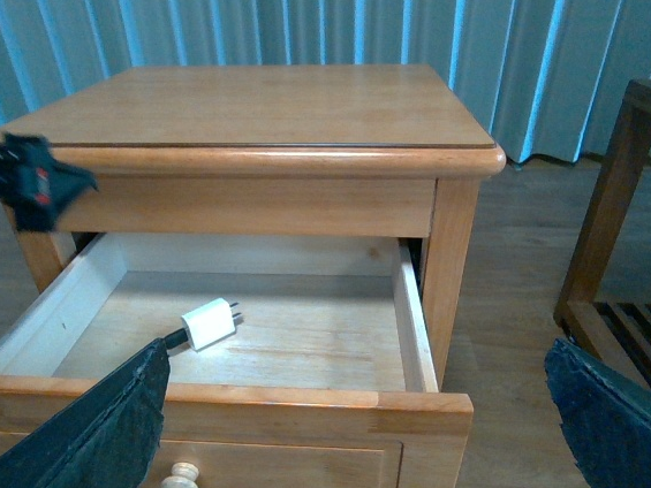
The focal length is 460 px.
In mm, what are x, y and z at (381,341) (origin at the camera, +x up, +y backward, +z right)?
(-94, -445, 54)

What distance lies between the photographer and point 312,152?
0.377 metres

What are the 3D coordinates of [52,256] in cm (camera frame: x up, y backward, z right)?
(-1.3, -45.9, -28.0)

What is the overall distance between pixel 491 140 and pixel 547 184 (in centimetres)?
117.3

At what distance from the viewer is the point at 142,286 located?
52.4 centimetres

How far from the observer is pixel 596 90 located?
1.429m

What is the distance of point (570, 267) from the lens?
0.862 m

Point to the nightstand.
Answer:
(266, 104)

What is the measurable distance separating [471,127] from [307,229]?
176 millimetres

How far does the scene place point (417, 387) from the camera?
0.341m

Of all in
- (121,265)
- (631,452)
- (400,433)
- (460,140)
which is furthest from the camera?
(121,265)

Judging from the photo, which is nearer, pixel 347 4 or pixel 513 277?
pixel 513 277

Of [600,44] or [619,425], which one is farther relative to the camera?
[600,44]

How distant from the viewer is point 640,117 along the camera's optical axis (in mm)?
674

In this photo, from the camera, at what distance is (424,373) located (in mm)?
326

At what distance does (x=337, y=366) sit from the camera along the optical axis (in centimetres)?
41.9

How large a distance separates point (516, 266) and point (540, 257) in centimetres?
7.9

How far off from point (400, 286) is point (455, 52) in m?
1.214
